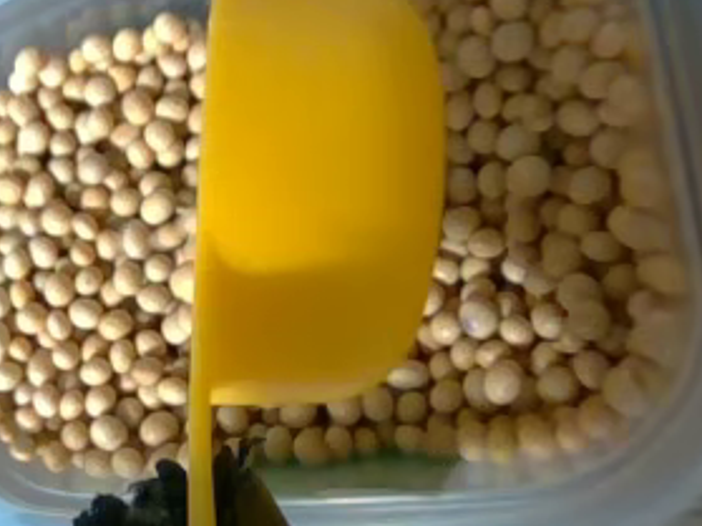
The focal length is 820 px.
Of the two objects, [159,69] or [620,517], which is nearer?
[620,517]

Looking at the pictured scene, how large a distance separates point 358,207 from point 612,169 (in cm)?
5.6

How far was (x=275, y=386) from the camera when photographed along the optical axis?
0.11 metres

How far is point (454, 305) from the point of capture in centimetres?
15.7

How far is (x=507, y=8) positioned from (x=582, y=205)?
0.04 m

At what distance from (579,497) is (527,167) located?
56 mm

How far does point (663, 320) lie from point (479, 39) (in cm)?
5.7

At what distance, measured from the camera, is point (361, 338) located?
0.11 meters

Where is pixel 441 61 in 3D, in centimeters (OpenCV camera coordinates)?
(1.6, -3.7, 15.6)

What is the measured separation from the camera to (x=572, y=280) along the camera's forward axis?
5.66 inches

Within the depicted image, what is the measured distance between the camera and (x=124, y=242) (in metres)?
0.16

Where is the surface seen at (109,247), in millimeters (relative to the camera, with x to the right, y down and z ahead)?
(-50, -3, 164)

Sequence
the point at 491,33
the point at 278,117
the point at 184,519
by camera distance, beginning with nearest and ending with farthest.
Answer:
the point at 184,519 < the point at 278,117 < the point at 491,33

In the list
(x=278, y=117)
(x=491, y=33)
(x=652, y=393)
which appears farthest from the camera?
(x=491, y=33)

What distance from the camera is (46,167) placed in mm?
172

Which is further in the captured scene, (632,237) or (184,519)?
(632,237)

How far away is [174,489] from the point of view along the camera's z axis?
0.09 meters

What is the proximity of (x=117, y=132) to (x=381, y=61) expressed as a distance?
0.260 ft

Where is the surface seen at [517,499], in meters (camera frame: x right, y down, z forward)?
(0.023, 0.034, 0.125)

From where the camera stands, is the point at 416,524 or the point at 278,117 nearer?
the point at 278,117

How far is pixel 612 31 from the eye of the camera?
135 millimetres

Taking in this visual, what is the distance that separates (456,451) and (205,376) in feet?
0.22

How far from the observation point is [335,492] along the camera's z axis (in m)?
0.14
